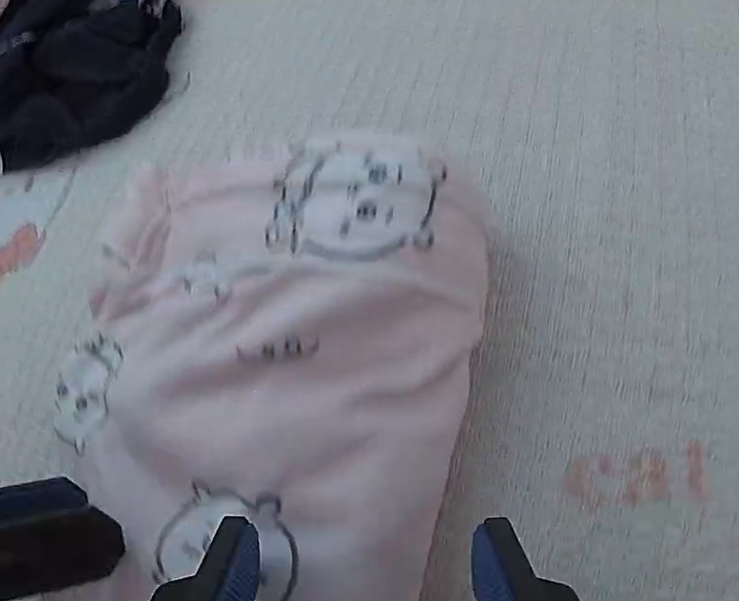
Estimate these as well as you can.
Q1. Guess how far point (388, 265) is from the lens.
a. 4.3 cm
b. 7.7 cm
c. 24.3 cm
d. 13.6 cm
A1. d. 13.6 cm

Q2. Between point (80, 518) and point (640, 46), what's the distance?
a. 47.9 cm
b. 92.9 cm
c. 24.7 cm
A2. c. 24.7 cm

Q3. Taking depth into account, what's the distance between point (388, 265) and point (238, 450)?
a. 3.0 cm
b. 5.5 cm
c. 1.6 cm
d. 10.1 cm
A3. b. 5.5 cm

Q4. What is the depth value of point (238, 450)?
a. 6.0 cm
b. 2.7 cm
c. 28.2 cm
d. 13.0 cm
A4. d. 13.0 cm

Q5. In three-dimensional space, how far apart are point (452, 86) and point (693, 354)?
a. 13.5 cm
b. 21.6 cm
A5. a. 13.5 cm

Q6. What distance separates point (640, 46) from the camera?
a. 20.1 cm
b. 11.1 cm
c. 36.3 cm
d. 6.1 cm
A6. a. 20.1 cm

Q7. How far back from the lens is point (355, 261)?
a. 27.3 cm
b. 3.5 cm
c. 6.9 cm
d. 13.7 cm
A7. d. 13.7 cm

Q8. Please tell me the depth of point (693, 354) as seen from the camera.
a. 7.7 cm
b. 27.2 cm
c. 14.5 cm
d. 50.9 cm
A8. c. 14.5 cm

